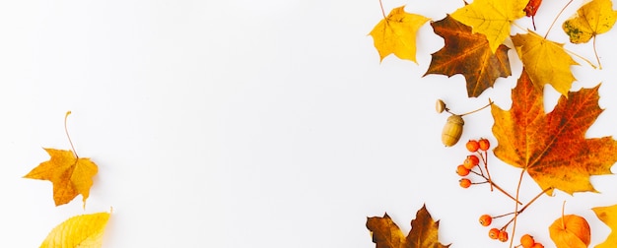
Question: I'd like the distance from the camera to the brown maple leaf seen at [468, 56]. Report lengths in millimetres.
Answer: Estimated at 752 millimetres.

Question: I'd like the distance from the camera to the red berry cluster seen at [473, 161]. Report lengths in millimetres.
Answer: Estimated at 757 millimetres.

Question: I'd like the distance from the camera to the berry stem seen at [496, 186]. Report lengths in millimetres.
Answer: Estimated at 763 millimetres.

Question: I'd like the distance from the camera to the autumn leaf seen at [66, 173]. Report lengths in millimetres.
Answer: Estimated at 786 millimetres.

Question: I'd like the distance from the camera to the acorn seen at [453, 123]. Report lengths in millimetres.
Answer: Estimated at 755 millimetres.

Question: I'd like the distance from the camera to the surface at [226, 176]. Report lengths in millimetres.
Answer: Estimated at 789 millimetres.

